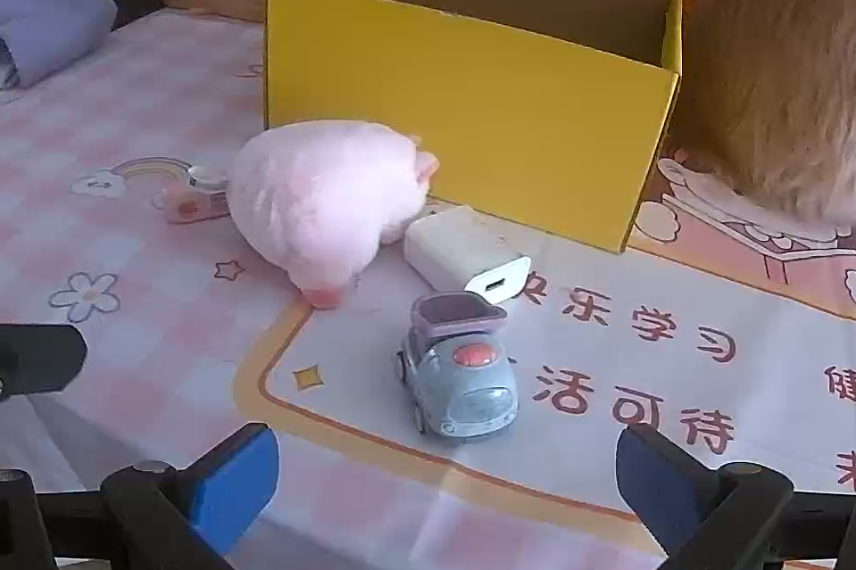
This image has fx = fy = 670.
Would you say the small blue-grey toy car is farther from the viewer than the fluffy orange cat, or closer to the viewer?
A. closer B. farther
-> A
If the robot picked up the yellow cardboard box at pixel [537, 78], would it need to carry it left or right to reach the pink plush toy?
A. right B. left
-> B
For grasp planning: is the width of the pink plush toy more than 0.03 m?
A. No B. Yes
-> B
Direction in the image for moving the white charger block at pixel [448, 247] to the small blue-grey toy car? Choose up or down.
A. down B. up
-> A
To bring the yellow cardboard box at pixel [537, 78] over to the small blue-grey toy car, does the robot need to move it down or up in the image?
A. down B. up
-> A
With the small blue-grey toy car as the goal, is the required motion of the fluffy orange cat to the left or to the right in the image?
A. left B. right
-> A
